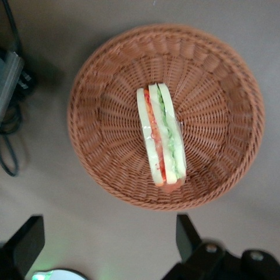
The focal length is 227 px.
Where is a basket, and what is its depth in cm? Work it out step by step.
Location: (227, 88)
Opposite edges: (74, 81), (256, 153)
Span in pixels = sqrt((256 - 74)^2 + (153 - 81)^2) = 196 px
Actual span: about 29.3 cm
Depth = focal length * actual span / span in pixels = 227 * 29.3 / 196 = 33.9 cm
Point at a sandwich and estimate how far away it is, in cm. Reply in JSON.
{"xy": [162, 135], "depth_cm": 31.6}
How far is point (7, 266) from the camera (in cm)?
9.0
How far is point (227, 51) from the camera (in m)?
0.30
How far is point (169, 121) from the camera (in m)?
0.33
